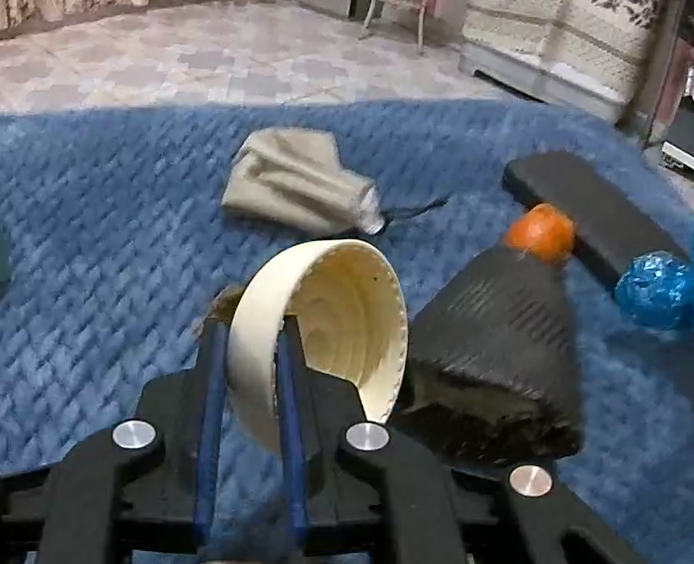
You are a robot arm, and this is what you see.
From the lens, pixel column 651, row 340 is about 26.7 centimetres away.
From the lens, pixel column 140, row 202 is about 27.2 centimetres away.
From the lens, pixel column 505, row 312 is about 18.9 centimetres away.
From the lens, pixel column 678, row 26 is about 147.5 centimetres away.
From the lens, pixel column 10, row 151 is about 27.8 centimetres away.
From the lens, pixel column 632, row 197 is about 37.4 centimetres away.
